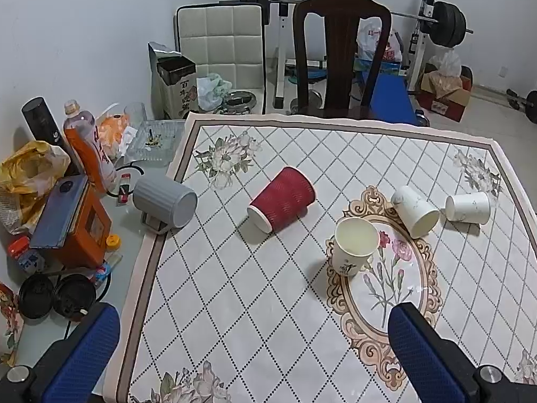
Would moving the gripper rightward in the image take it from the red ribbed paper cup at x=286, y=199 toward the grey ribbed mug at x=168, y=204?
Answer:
No
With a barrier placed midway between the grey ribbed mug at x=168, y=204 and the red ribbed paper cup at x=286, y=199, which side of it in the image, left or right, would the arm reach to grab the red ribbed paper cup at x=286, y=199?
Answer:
Right
